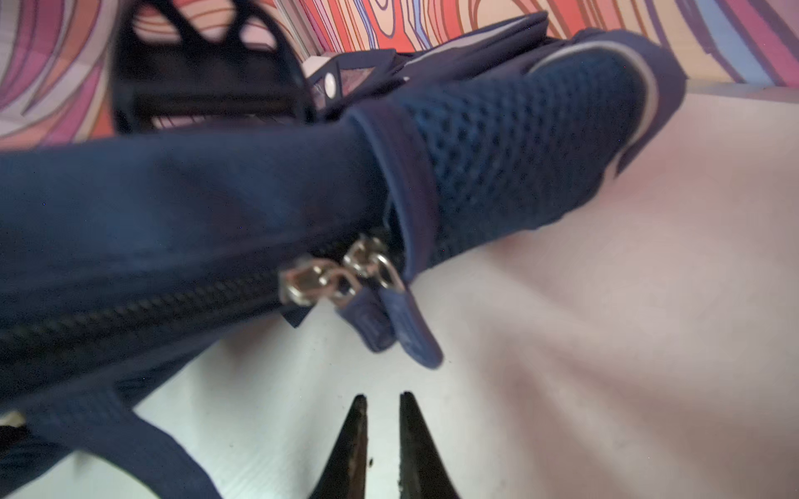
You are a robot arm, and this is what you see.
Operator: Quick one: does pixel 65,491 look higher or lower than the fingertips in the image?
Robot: lower
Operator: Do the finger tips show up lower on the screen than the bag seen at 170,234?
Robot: yes
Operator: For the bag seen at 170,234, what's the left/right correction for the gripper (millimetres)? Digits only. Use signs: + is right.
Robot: -32
